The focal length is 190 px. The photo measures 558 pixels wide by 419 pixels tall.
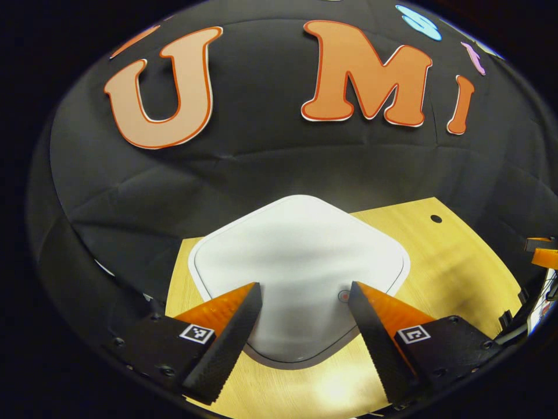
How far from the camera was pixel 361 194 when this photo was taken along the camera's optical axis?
54.7 cm

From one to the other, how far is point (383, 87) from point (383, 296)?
0.450 metres

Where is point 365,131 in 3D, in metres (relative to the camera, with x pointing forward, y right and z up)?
(0.375, 0.202, 0.217)

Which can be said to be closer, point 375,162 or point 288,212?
point 288,212

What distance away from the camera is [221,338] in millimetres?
71

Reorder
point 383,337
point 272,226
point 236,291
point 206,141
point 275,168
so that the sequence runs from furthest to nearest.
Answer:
point 275,168, point 206,141, point 272,226, point 236,291, point 383,337

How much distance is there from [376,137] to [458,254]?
1.748 feet

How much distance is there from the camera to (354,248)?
0.205 m

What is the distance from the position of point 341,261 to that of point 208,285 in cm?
15.3

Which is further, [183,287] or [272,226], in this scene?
[183,287]

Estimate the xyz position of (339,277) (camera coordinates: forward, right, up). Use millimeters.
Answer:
(179, 63, -82)

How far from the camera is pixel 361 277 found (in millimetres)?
174

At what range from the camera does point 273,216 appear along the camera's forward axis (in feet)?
0.859

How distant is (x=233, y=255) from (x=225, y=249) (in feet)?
0.048

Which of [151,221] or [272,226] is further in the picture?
[151,221]

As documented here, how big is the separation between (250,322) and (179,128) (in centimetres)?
38.7

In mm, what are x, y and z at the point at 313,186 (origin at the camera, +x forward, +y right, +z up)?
(492, 91, 71)

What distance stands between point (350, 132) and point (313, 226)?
0.293 metres

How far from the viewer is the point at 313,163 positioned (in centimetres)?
43.3

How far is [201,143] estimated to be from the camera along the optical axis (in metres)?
0.348

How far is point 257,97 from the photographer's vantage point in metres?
0.295

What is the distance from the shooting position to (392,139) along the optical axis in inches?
15.61

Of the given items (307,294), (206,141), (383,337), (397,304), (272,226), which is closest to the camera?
(383,337)
